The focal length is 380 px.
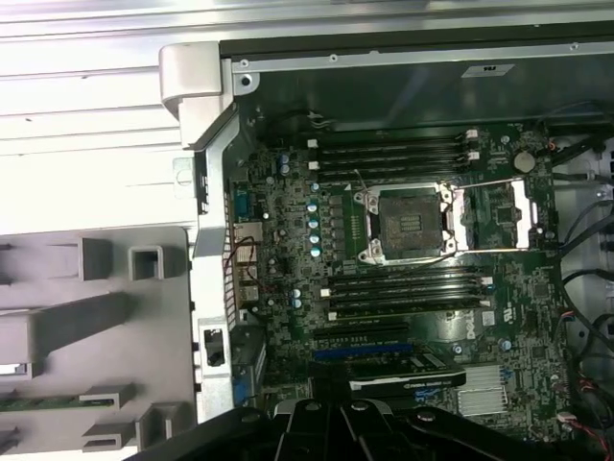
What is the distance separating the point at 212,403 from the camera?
0.202 meters

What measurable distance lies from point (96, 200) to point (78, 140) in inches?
2.47

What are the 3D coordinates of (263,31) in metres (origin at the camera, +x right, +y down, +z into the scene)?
(-0.044, -0.206, 0.380)

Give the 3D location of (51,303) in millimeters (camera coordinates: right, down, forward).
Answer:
(-246, 65, 362)

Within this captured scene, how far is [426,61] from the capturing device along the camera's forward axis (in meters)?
0.214

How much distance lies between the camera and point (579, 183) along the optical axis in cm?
37.9

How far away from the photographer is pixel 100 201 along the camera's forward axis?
0.372 meters

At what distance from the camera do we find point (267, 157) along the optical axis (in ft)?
1.184

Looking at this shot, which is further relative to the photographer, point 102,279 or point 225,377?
point 102,279

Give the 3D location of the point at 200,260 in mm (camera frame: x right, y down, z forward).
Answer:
(-58, 14, 205)

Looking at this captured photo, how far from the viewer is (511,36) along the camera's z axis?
214mm

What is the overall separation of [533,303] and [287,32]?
0.360 m

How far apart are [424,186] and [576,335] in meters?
0.210

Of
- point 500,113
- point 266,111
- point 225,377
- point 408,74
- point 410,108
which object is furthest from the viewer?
point 500,113

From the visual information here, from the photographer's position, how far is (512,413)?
13.99 inches

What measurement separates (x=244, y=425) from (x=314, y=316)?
253mm

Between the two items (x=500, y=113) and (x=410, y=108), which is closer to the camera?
(x=410, y=108)

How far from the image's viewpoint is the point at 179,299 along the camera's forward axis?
0.366m

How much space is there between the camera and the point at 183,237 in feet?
1.210

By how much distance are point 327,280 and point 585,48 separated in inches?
9.47

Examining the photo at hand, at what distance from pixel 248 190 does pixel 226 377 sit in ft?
0.642

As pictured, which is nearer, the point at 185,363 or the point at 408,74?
the point at 408,74

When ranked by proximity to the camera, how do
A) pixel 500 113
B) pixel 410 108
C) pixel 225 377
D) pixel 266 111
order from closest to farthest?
pixel 225 377 < pixel 266 111 < pixel 410 108 < pixel 500 113
